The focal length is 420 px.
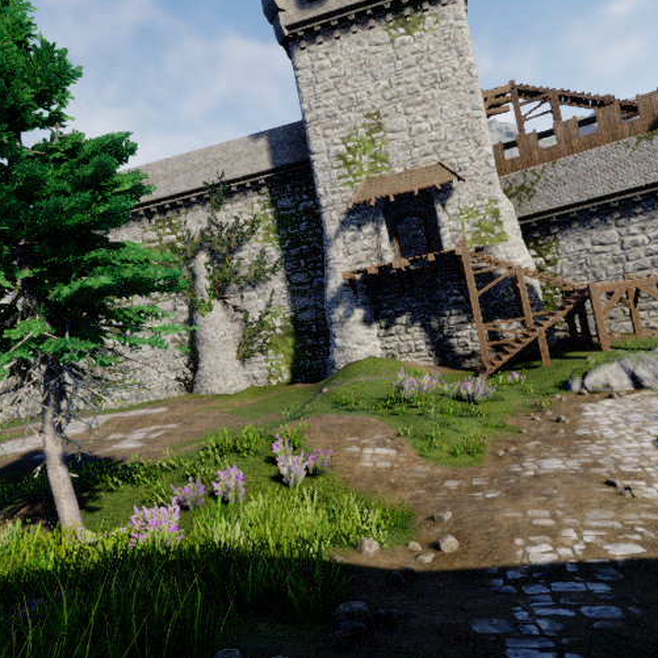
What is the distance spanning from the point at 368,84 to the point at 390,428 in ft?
64.6

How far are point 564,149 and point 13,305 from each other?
82.7ft

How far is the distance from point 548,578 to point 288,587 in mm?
2920

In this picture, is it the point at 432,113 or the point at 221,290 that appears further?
the point at 221,290

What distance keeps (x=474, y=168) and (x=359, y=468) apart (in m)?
18.0

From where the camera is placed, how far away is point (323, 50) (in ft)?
76.0

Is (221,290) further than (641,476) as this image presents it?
Yes

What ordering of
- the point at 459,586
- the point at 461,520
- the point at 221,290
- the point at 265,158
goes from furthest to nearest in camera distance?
the point at 221,290 → the point at 265,158 → the point at 461,520 → the point at 459,586

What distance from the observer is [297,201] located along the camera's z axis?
27141 millimetres

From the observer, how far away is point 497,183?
69.7ft

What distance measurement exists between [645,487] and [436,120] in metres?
20.6

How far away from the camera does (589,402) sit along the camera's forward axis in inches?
493

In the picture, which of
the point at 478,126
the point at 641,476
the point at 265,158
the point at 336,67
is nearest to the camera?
the point at 641,476

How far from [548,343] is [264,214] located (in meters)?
18.9

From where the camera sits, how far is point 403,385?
1600cm

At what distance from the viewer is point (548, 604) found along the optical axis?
3.92 meters

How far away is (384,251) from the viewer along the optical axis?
894 inches

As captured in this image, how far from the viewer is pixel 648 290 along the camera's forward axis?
1630 centimetres

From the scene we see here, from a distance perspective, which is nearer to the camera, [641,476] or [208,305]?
[641,476]

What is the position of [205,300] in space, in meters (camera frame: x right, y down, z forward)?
(-8.05, -1.96, 28.43)

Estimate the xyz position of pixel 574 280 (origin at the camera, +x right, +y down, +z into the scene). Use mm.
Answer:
(13692, -2709, 22250)

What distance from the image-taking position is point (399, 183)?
22.0m

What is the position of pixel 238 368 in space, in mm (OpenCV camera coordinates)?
(-5893, 2552, 28555)
